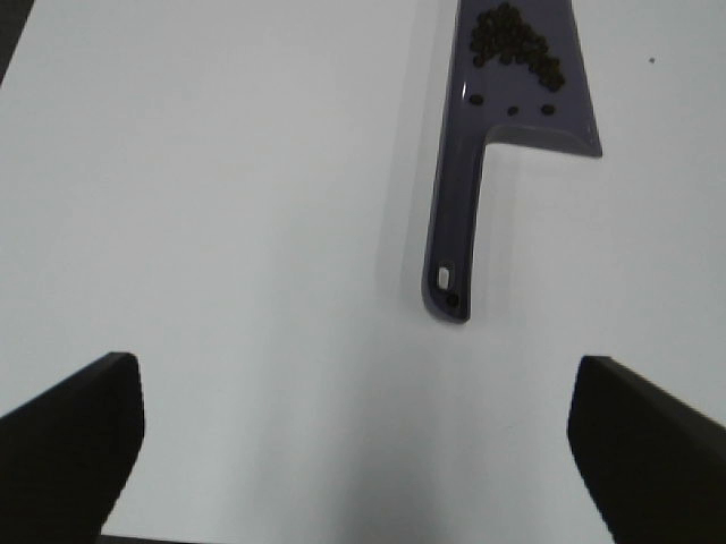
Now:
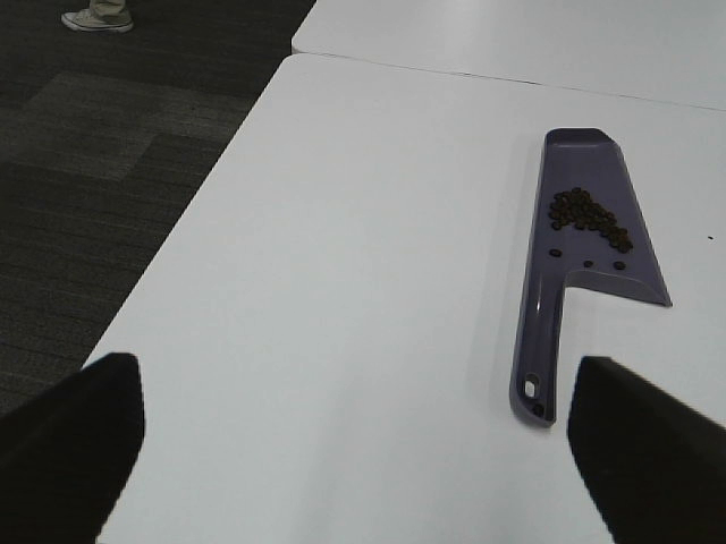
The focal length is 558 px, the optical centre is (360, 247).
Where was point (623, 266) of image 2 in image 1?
[552, 111]
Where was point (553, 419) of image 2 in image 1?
[467, 316]
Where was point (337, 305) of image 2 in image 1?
[217, 196]
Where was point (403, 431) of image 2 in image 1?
[305, 343]
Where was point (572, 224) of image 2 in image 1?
[497, 58]
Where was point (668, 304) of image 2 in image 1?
[599, 155]
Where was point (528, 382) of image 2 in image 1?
[441, 269]
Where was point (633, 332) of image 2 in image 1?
[559, 193]
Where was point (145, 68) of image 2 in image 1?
out of view
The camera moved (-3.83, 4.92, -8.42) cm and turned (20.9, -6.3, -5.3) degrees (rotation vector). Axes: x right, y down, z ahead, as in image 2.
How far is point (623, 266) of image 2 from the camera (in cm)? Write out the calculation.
Same point in image 1: (552, 111)
Lens distortion: small
Without the rotation = (552, 111) rotated by (-20.9, 6.3, 5.3) degrees = (623, 338)
Shift in y = 338 − 266 = 72 px
Pixels from centre = 338 − 247 = 91 px
Depth = (focal length × move down − pixels from centre × move ahead) / shift = (558 × 4.92 − 91 × (-8.42)) / 72 = (2745.36 − (-766.22)) / 72 = 3511.58 / 72 = 48.8 cm
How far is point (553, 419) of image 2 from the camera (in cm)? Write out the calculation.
Same point in image 1: (467, 316)
Lens distortion: small
Without the rotation = (467, 316) rotated by (-20.9, 6.3, 5.3) degrees = (533, 564)
Shift in y = 564 − 419 = 145 px
Pixels from centre = 564 − 247 = 317 px
Depth = (focal length × move down − pixels from centre × move ahead) / shift = (558 × 4.92 − 317 × (-8.42)) / 145 = (2745.36 − (-2669.14)) / 145 = 5414.5 / 145 = 37.3 cm
